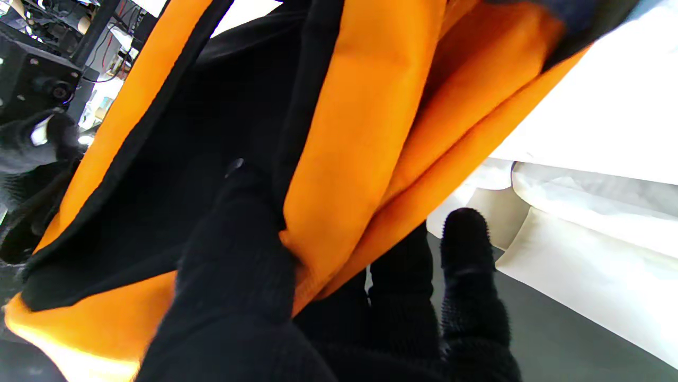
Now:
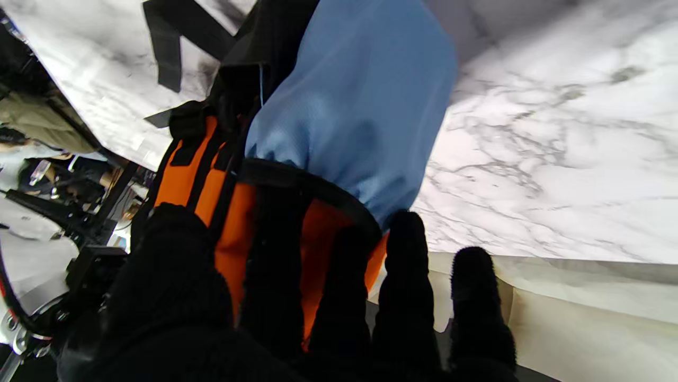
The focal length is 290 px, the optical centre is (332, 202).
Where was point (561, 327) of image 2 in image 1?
[570, 250]
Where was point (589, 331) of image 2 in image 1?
[599, 258]
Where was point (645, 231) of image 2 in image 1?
out of view
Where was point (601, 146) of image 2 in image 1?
out of view
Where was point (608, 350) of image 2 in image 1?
[613, 278]
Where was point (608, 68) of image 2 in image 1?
out of view
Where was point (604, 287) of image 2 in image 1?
[635, 219]
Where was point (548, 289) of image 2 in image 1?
[569, 213]
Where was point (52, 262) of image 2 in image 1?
out of view
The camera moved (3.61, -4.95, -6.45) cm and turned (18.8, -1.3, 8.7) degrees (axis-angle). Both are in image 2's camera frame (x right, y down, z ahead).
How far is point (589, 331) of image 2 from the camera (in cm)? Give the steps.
In image 1: (599, 258)
Lens distortion: small
Without the rotation = (599, 258) rotated by (-18.8, 1.3, -8.7) degrees = (654, 320)
Shift in x = 654 - 589 = 65 px
Pixels from centre = 654 - 332 = 322 px
Depth = (focal length * move right - pixels from centre * move ahead) / shift = (290 * 3.61 - 322 * (-6.45)) / 65 = (1046.9 - (-2076.9)) / 65 = 3123.8 / 65 = 48.1 cm
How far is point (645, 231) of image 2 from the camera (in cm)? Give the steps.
In image 1: out of view, so can't triangulate
Depth: about 26.1 cm
